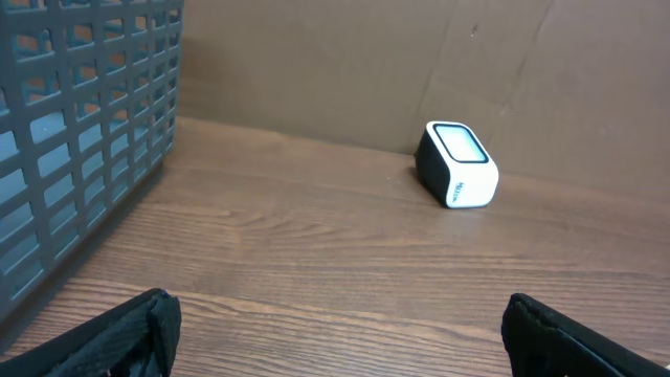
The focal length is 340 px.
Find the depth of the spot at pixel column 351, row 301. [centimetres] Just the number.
31.5
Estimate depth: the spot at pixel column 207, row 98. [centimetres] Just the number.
59.8
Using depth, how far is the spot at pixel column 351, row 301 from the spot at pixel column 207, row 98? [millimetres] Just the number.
455
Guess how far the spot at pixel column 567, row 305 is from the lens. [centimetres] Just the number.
36.5
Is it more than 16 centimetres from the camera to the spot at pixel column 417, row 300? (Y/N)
Y
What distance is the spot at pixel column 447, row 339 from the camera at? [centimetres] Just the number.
29.8
